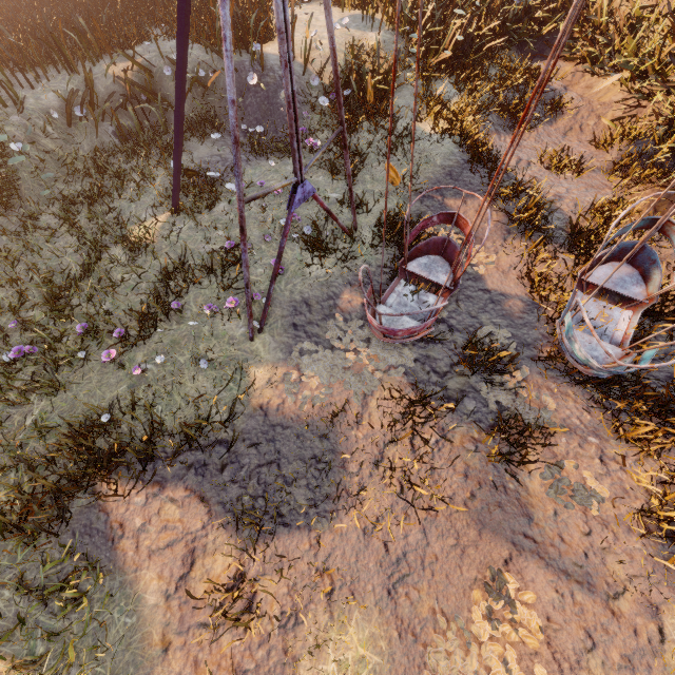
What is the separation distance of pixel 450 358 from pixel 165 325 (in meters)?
4.50

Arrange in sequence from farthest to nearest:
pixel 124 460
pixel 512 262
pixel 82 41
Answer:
pixel 82 41, pixel 512 262, pixel 124 460

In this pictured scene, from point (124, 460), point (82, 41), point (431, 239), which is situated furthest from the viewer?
point (82, 41)

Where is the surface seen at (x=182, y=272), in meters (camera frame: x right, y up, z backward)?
(-2.61, 1.09, -5.69)

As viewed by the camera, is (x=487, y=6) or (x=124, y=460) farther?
(x=487, y=6)

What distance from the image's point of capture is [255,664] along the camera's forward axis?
3.17 m

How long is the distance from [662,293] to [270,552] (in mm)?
6634

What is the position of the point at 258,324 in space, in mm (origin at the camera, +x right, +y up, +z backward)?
(-1249, 210, -5363)

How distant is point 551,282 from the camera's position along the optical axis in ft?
19.4

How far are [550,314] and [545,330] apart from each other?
1.19 feet

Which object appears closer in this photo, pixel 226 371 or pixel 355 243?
pixel 226 371

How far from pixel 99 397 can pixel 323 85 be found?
8.62 metres

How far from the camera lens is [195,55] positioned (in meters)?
9.06

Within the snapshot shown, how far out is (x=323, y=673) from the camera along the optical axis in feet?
10.3

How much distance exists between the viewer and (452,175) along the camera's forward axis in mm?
7250

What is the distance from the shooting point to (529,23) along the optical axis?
10570 millimetres

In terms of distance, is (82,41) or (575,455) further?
(82,41)

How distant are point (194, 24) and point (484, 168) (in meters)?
8.67

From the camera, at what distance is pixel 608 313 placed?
16.8 ft

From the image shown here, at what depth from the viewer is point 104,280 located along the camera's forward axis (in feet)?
17.6

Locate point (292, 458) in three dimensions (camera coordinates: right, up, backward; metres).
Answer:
(-0.56, -1.52, -4.25)

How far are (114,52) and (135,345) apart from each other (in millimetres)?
9214

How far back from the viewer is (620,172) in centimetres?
775
